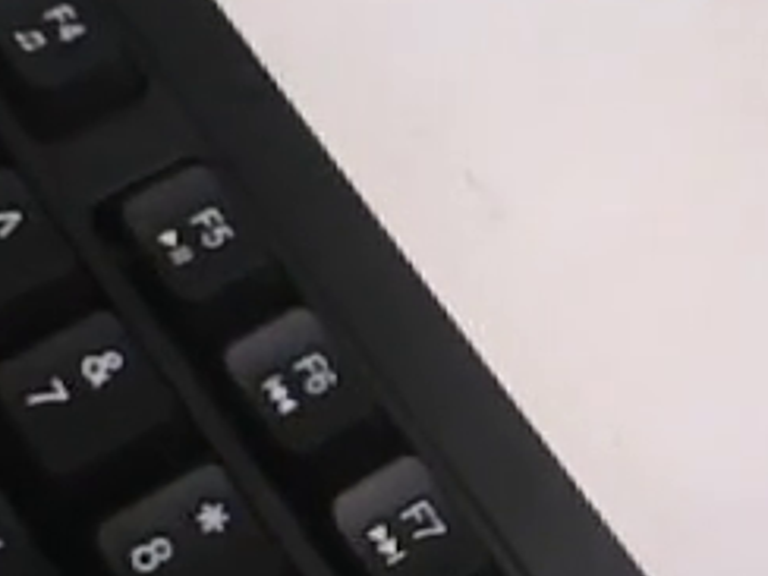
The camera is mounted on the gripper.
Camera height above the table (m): 0.166
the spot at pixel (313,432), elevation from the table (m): 0.026
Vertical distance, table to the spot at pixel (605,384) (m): 0.000
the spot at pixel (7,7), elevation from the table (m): 0.027
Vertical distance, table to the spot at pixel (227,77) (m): 0.024
